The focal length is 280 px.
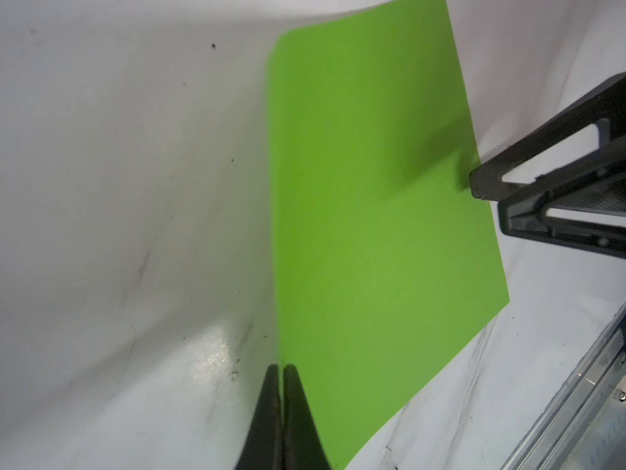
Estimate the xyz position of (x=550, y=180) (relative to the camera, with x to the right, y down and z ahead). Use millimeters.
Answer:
(92, -20, 120)

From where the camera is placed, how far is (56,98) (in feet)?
0.264

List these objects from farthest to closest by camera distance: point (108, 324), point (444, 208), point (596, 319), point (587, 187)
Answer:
point (596, 319) > point (444, 208) > point (587, 187) > point (108, 324)

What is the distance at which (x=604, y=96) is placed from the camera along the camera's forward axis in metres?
0.146

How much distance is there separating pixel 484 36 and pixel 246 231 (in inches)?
6.76

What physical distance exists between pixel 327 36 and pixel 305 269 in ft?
0.322

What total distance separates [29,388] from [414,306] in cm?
17.8

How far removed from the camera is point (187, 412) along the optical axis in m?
0.119

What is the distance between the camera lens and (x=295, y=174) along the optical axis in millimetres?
124

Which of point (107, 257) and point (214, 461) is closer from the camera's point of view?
point (107, 257)

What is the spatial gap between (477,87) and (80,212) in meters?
0.208

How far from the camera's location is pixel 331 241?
13.9cm

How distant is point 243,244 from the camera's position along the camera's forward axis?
0.390ft

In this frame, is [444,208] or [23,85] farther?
[444,208]

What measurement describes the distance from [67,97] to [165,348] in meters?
0.092

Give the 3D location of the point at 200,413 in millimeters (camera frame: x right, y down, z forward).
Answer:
(-50, 73, 122)

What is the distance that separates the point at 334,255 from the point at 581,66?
0.763 ft

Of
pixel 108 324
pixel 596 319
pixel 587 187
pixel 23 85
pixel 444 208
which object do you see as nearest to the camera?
pixel 23 85

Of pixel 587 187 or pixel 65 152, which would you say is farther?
pixel 587 187

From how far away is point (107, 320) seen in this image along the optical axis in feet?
0.322

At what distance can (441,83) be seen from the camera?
15.7cm

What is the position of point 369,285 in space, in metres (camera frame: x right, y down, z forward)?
(0.029, 0.025, 0.154)

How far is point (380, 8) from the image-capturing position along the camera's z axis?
0.435 feet
